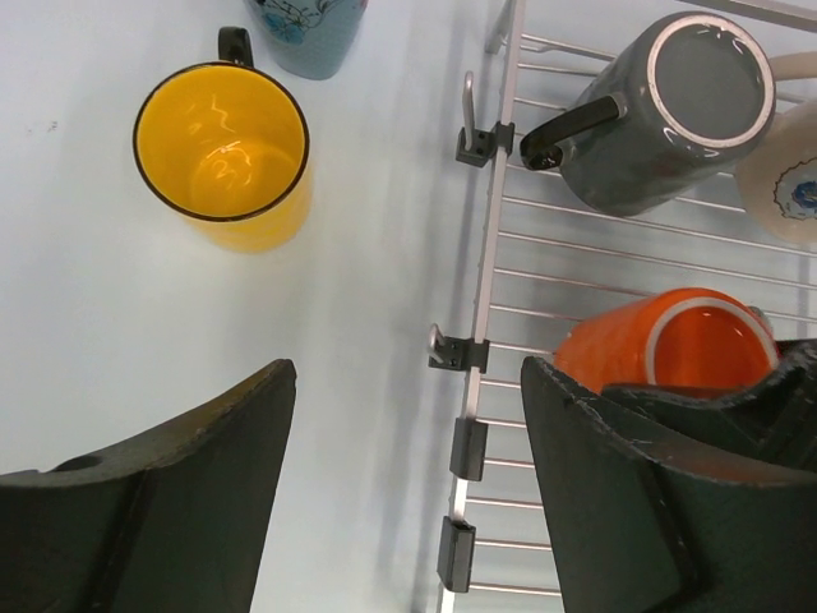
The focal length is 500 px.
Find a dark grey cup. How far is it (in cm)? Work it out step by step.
Location: (682, 105)
Edges: (608, 67), (705, 177)
Size in the image = √((705 - 608)² + (177 - 67)²) = 147 px
Real size ≈ 7.9 cm
Distance = focal length × real size / size in the image = 500 × 7.9 / 147 = 26.9 cm
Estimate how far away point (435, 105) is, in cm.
36.8
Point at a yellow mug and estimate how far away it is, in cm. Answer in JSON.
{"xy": [220, 130], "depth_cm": 30.9}
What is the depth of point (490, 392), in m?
0.345
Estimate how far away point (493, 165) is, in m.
0.300
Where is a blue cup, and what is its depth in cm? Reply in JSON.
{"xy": [313, 32], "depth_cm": 28.8}
